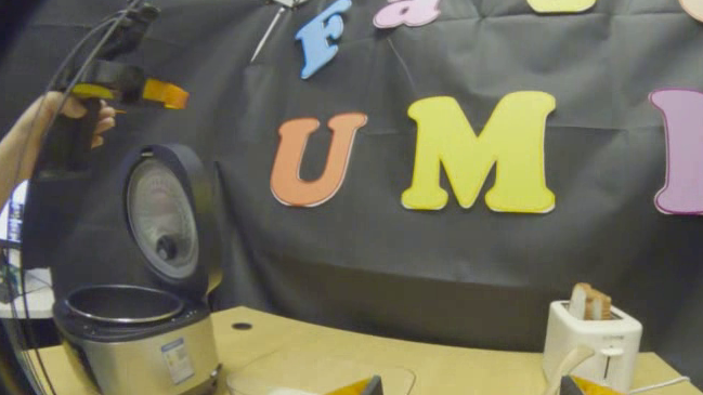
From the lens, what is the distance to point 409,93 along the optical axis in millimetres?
887

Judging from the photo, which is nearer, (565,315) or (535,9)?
(565,315)

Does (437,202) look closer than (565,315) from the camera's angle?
No

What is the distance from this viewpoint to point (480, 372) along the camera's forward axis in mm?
556

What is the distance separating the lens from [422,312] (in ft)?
2.508

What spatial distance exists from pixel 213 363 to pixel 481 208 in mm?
625

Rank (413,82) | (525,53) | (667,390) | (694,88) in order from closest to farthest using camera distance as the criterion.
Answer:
(667,390)
(694,88)
(525,53)
(413,82)

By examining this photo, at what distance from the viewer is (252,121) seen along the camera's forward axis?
117.4 cm

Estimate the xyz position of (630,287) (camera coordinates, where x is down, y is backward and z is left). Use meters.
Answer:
(0.191, -0.529, -0.549)

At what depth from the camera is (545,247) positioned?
634mm

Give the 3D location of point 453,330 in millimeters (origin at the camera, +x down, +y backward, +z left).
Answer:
(337, -724, -218)

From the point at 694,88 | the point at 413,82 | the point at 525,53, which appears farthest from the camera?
the point at 413,82

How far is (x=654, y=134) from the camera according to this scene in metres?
0.521

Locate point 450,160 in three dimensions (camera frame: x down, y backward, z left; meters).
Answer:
(-0.099, -0.792, -0.220)

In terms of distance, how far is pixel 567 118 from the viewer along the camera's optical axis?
652 mm

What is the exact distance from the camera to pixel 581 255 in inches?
23.25

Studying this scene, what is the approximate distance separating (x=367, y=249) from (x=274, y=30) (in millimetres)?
1016

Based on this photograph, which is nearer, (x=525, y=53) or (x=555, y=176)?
(x=555, y=176)

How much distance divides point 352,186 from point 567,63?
2.070 ft

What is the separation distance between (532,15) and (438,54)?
284mm

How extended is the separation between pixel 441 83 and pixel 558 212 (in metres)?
0.467

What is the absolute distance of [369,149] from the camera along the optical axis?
92.0cm

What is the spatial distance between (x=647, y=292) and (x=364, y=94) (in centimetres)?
90.7
